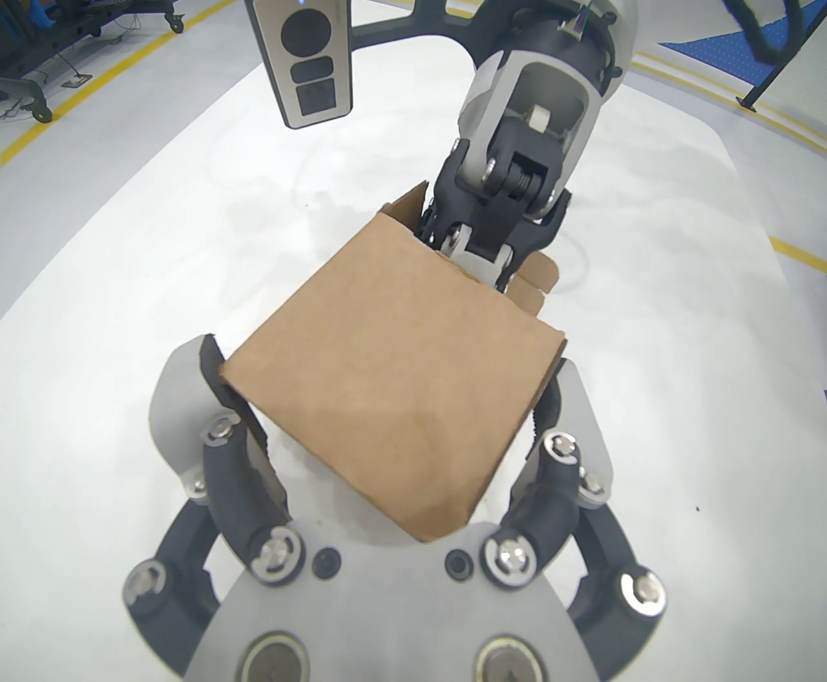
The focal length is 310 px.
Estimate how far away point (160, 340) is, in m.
0.170
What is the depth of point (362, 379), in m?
0.094
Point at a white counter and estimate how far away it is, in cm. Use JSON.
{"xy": [659, 388], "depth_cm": 19.9}
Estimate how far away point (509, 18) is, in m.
0.121
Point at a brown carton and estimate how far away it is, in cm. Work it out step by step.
Pixel: (394, 323)
Opposite edges: (314, 274), (499, 463)
Size in the image = √((499 - 314)² + (463 - 274)²) = 264 px
True size ≈ 8.4 cm
Distance = focal length · true size / size in the image = 310 · 8.4 / 264 = 9.9 cm
